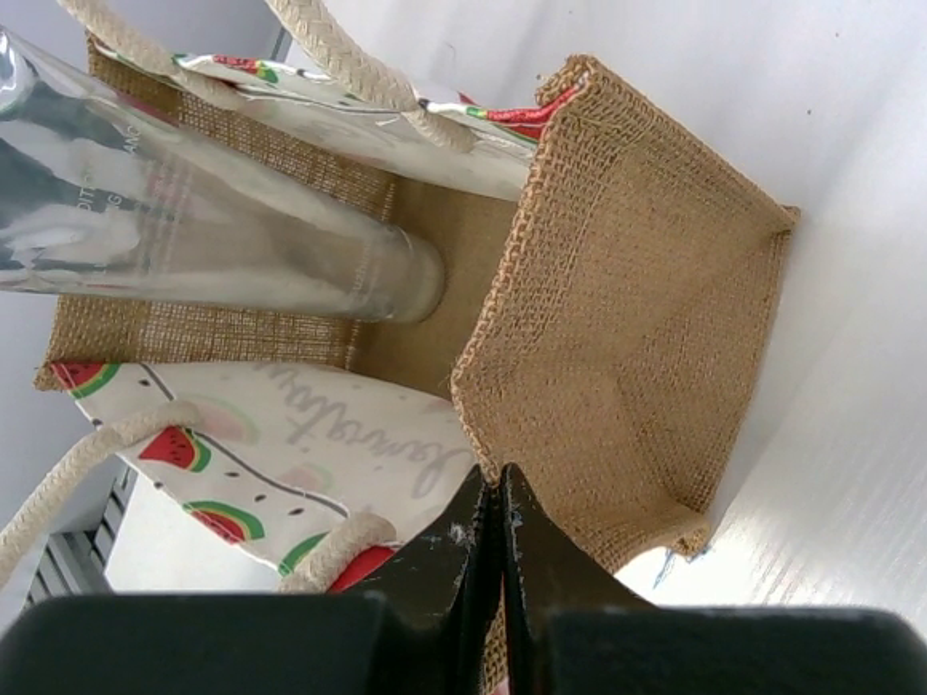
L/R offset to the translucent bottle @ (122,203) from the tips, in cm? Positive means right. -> -12.5
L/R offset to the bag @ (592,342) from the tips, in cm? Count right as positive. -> 2.5
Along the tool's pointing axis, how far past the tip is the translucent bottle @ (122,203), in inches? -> 3.9
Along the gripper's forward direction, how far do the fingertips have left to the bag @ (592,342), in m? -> 0.032
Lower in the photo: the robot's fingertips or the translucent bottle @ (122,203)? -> the robot's fingertips
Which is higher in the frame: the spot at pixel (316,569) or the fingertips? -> the fingertips
